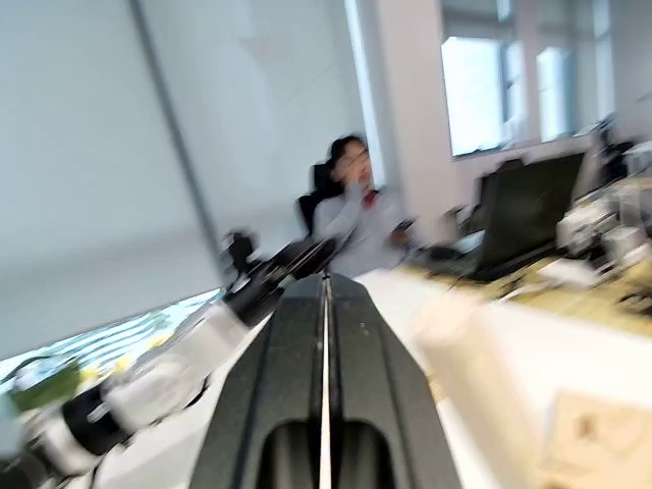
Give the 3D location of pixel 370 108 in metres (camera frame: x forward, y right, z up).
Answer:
(1.791, 0.261, 0.896)

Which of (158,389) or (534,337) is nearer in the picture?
(158,389)

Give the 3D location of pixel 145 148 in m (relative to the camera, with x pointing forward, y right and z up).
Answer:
(1.418, -0.824, 0.527)

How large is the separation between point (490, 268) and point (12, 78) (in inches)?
70.78

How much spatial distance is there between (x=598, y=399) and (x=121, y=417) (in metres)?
0.451

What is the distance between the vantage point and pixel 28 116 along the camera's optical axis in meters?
1.197

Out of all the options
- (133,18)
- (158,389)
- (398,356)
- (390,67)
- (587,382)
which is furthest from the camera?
(390,67)

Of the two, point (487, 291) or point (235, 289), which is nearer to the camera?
point (235, 289)

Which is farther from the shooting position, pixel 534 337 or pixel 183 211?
pixel 183 211

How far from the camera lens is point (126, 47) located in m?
1.338

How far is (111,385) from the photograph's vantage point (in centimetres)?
27.8

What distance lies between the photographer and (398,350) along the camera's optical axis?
0.065 metres

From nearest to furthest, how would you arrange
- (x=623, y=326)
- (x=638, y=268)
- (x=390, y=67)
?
(x=623, y=326) < (x=638, y=268) < (x=390, y=67)

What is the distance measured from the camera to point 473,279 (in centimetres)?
69.2

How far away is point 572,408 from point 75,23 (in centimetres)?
193.2

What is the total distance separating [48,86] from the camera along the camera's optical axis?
1.219 meters

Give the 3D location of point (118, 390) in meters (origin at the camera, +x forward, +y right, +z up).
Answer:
(0.271, -0.181, -0.112)

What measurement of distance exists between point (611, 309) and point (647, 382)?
20.6cm

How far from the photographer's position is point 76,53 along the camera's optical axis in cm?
125.3

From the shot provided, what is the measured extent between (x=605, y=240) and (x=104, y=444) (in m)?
0.803

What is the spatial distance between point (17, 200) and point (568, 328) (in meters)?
1.786

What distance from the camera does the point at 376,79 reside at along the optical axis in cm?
169.4

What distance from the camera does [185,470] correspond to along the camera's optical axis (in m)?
0.347
